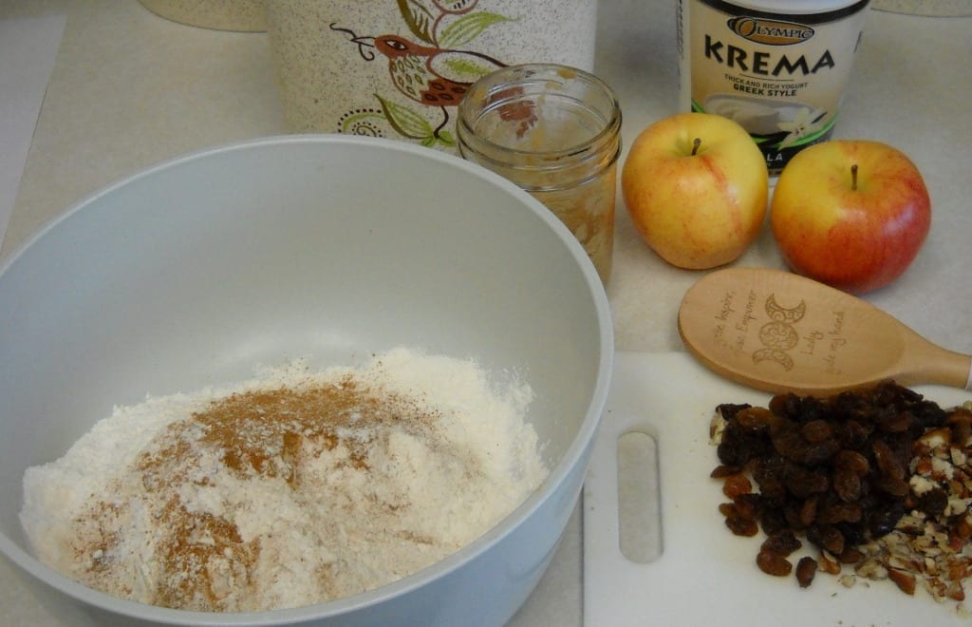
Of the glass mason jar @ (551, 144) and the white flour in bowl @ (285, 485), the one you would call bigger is the white flour in bowl.
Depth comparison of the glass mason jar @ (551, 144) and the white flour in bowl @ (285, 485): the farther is the glass mason jar.
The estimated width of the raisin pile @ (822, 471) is 10.2 cm.
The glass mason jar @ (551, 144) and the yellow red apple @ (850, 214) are 14.7 cm apart.
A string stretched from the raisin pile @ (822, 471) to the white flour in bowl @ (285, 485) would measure 22.4 cm.
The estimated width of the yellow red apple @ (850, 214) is 7.6 cm.
